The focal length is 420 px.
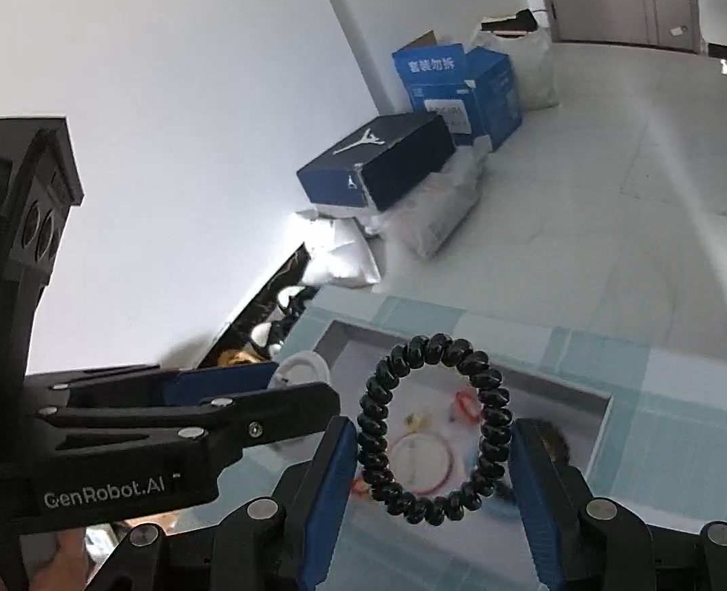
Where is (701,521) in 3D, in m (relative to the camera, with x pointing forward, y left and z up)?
(0.144, -0.177, -0.122)

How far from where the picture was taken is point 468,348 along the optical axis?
0.380 ft

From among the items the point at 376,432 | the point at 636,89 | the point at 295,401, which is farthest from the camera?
the point at 636,89

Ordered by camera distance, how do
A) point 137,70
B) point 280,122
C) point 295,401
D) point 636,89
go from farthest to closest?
point 636,89
point 280,122
point 137,70
point 295,401

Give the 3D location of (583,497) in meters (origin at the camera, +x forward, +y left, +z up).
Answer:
(0.073, -0.046, -0.044)

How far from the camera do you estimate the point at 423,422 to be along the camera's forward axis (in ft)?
0.87

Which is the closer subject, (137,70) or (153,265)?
(137,70)

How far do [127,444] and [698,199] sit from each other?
3.844 feet

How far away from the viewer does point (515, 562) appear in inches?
7.16

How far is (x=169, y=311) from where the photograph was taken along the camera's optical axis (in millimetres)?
948

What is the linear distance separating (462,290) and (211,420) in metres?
0.84

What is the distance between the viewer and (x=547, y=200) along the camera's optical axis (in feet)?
3.27

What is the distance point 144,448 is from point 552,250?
94.3 cm

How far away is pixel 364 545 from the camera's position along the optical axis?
0.750 feet

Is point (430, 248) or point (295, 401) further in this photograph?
point (430, 248)

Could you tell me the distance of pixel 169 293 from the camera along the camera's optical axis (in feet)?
3.08

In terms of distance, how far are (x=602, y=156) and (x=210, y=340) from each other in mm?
1214

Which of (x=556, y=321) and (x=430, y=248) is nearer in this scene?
(x=556, y=321)

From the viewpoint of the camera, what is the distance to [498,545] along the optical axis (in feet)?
0.63

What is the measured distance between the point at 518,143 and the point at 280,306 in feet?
2.94

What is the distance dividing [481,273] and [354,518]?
759 millimetres

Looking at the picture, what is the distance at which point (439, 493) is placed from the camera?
22.7cm

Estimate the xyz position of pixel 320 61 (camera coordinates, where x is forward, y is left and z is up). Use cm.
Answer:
(104.6, 14.4, 65.5)
